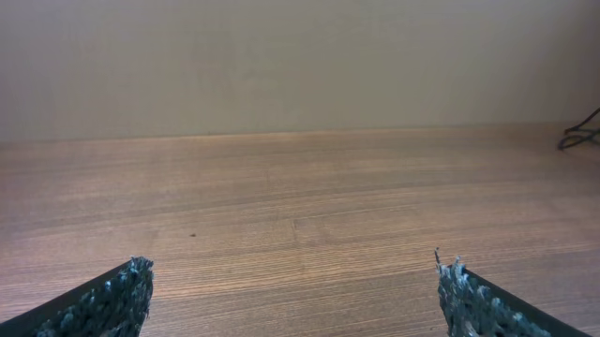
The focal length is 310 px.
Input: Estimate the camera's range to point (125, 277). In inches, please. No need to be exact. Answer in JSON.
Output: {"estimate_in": 3}
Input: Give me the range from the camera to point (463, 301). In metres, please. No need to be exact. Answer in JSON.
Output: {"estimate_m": 0.08}
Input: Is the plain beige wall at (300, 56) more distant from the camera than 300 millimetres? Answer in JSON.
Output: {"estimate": true}
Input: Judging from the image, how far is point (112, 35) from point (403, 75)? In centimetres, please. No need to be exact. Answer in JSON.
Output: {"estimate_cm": 54}
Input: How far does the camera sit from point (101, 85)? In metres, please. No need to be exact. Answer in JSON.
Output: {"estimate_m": 0.53}
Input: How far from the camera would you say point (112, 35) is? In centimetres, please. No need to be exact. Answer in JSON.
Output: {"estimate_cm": 50}
